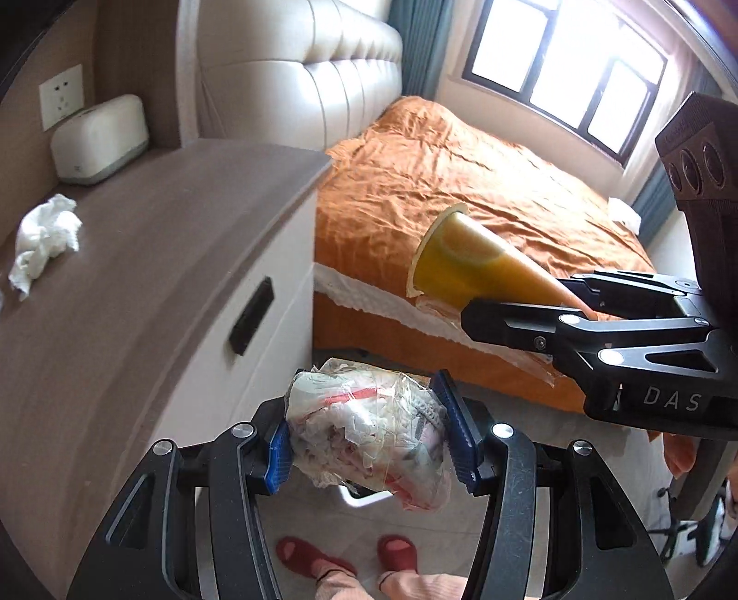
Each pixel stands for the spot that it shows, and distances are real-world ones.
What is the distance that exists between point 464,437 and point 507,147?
1.964 m

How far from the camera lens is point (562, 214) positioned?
3.289 feet

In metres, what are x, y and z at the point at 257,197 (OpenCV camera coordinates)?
(-0.092, -0.090, 0.206)

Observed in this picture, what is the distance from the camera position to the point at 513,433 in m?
0.070

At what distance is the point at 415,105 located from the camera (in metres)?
1.285

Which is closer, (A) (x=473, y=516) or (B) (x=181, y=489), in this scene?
(B) (x=181, y=489)

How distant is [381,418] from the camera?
0.083m

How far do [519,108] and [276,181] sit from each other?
88.35 inches

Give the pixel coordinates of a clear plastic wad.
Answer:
(369, 434)

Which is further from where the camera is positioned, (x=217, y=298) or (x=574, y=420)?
(x=574, y=420)

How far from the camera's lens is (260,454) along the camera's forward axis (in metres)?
0.070

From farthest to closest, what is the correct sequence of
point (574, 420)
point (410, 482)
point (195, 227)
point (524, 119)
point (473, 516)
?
point (524, 119)
point (574, 420)
point (473, 516)
point (195, 227)
point (410, 482)

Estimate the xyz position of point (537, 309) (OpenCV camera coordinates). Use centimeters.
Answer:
(6.2, 0.0, 9.2)

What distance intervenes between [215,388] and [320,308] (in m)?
0.516

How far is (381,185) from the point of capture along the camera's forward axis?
0.759 metres

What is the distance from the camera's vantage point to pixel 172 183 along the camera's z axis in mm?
207

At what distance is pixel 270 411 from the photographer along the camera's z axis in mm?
86

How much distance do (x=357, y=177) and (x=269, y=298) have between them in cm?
62.3
